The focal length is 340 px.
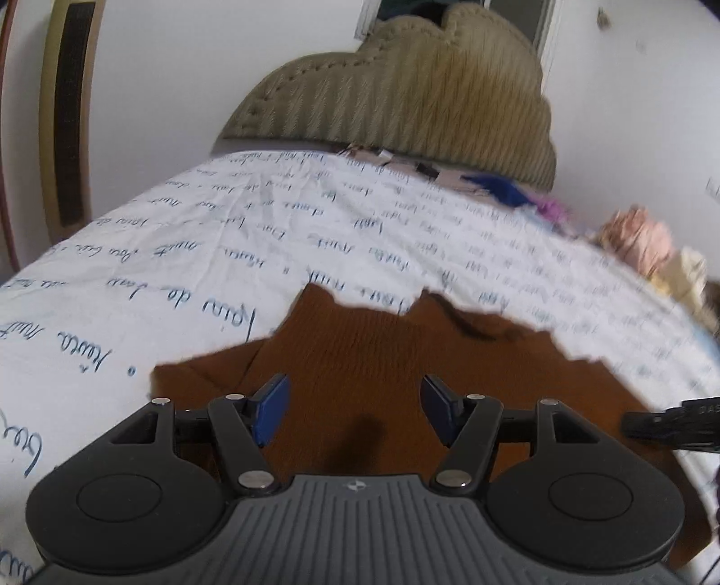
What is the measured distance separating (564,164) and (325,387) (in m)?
2.468

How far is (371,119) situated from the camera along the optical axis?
1044 millimetres

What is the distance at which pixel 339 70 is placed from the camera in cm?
87.4

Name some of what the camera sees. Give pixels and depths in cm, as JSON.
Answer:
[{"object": "rust-brown ribbed knit garment", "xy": [360, 351], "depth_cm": 22.3}, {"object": "olive tufted headboard", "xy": [405, 90], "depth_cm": 102.9}]

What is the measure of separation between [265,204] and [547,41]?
190.3 centimetres

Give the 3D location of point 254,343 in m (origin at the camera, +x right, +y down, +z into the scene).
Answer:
(-0.063, 0.028, 0.199)

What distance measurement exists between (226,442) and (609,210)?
7.922 feet

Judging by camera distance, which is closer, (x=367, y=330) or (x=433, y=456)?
(x=433, y=456)

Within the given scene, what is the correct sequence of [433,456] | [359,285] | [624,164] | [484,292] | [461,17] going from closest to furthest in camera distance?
[433,456]
[359,285]
[484,292]
[461,17]
[624,164]

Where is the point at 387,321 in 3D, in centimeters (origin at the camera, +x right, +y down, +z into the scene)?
(2.3, 1.8, 25.2)

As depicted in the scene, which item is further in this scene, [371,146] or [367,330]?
[371,146]

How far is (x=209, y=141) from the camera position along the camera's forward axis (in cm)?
85.8

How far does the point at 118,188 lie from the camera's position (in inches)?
30.64

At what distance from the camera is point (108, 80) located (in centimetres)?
57.1

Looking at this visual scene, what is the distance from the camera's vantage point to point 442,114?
1.166 meters

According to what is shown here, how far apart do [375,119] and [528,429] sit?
1168 mm

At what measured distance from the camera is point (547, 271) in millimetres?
475

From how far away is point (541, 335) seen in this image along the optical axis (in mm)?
309
